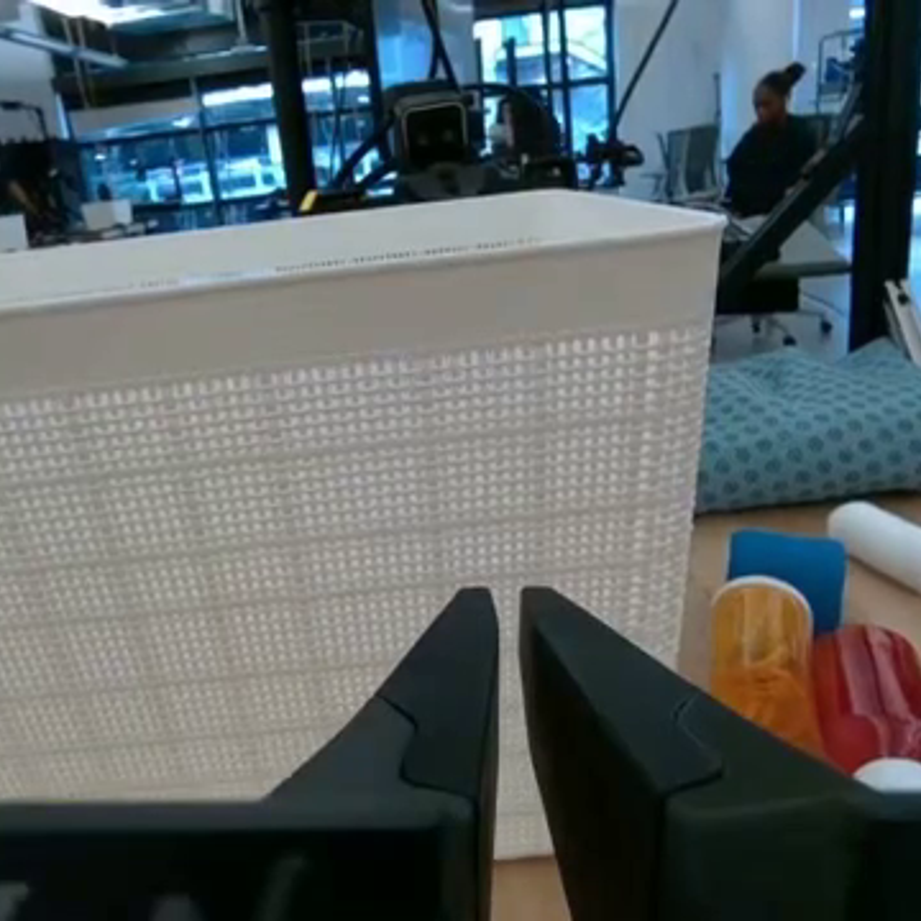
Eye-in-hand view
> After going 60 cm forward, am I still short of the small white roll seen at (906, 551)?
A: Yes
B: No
B
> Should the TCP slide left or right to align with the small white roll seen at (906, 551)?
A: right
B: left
A
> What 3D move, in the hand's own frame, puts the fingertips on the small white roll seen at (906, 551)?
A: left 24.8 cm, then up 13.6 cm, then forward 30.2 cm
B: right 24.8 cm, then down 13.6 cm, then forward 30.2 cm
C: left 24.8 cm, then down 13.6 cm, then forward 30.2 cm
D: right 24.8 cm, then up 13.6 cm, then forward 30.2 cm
B
